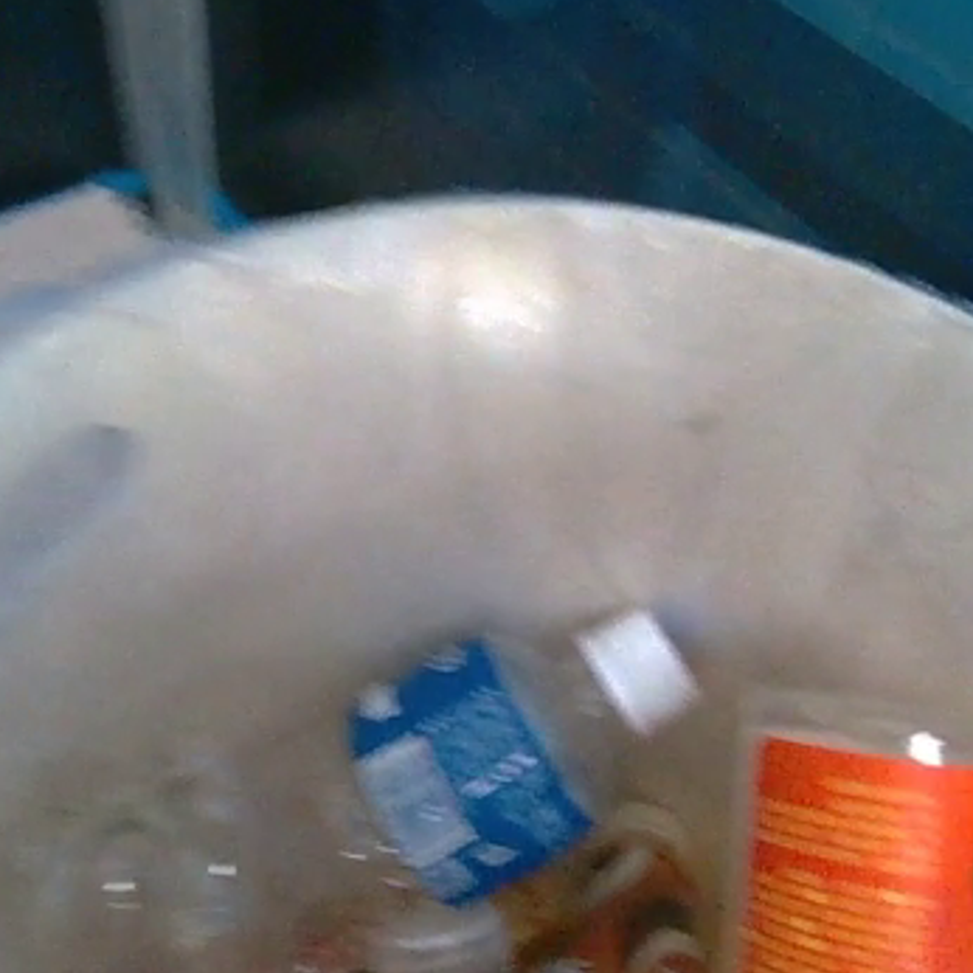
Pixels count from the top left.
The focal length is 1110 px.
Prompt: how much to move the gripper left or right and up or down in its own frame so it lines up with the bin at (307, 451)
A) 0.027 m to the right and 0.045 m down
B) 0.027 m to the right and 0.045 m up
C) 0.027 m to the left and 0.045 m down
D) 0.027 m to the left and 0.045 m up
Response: C

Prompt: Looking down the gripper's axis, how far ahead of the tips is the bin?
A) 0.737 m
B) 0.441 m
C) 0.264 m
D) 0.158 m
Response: D

